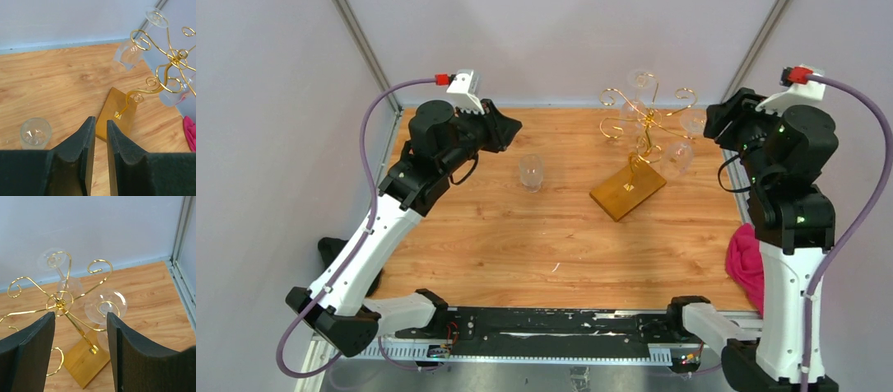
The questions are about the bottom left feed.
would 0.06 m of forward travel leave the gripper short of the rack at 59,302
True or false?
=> true
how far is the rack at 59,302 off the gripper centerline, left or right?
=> 5 cm to the left
